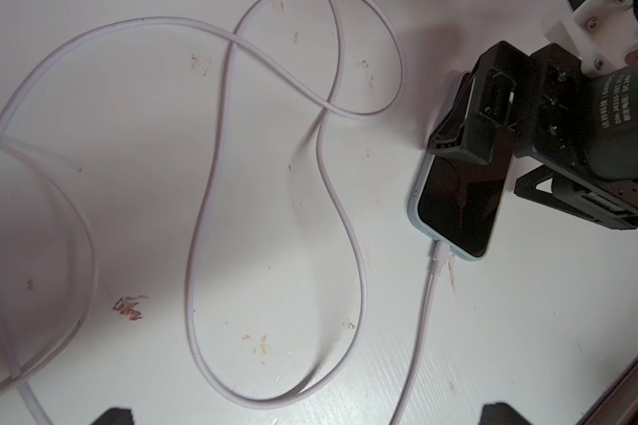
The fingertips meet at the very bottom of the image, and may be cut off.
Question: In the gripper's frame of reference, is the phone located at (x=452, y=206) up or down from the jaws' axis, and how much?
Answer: 42 mm down

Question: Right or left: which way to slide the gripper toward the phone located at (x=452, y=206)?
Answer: right

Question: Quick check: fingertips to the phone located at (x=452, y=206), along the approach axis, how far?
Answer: about 202 mm

